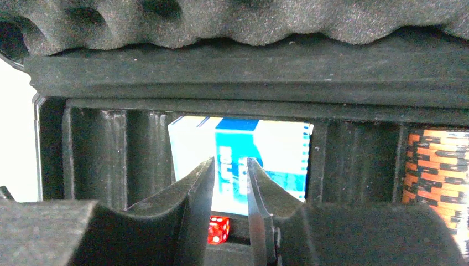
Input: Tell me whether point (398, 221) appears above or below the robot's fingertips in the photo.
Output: Below.
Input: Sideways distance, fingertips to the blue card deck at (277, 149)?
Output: 3.1 centimetres to the right.
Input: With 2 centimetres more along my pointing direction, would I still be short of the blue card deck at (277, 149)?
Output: No.
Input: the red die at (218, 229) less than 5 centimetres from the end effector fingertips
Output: No.
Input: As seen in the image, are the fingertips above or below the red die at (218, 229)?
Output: Above.
